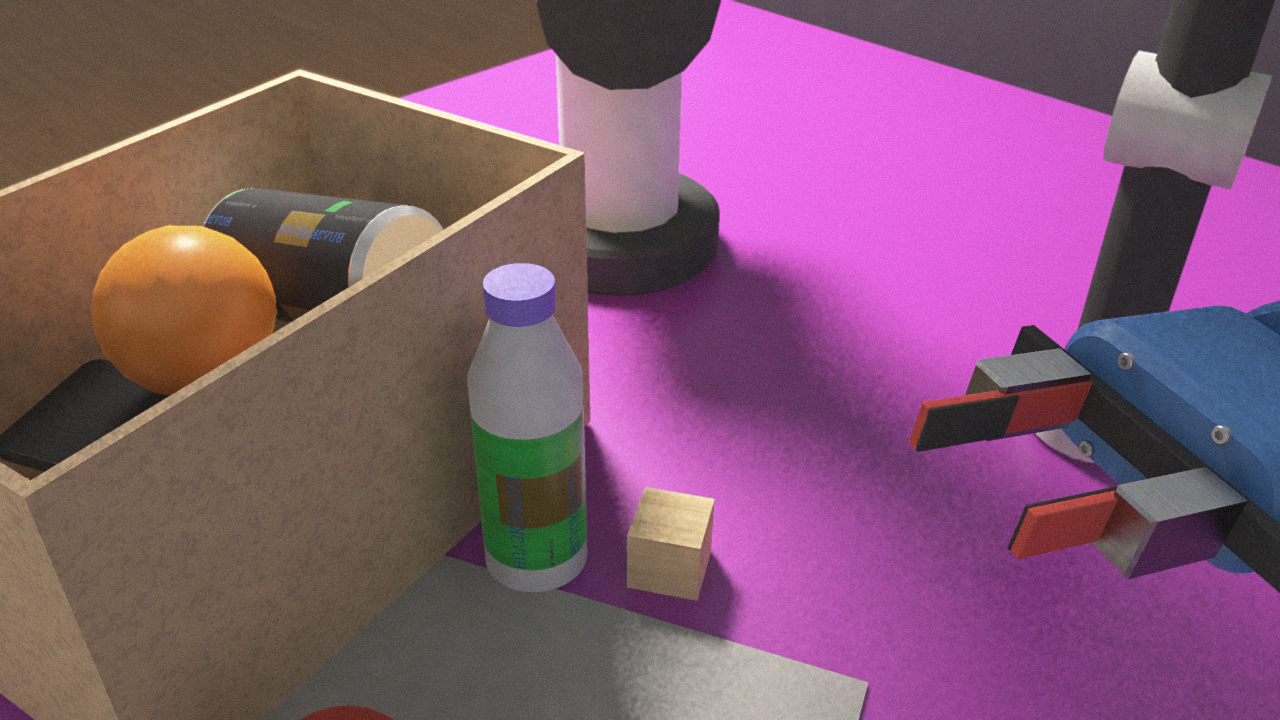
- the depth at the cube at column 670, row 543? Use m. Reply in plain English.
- Maybe 0.519 metres.
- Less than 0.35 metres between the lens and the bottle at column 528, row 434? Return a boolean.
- false
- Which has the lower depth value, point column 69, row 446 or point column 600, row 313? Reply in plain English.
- Point column 69, row 446, I think.
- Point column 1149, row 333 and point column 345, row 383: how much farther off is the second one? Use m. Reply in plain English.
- Something like 0.140 metres.
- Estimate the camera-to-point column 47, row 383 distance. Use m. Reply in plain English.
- That's 0.556 metres.
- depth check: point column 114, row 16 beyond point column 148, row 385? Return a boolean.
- true
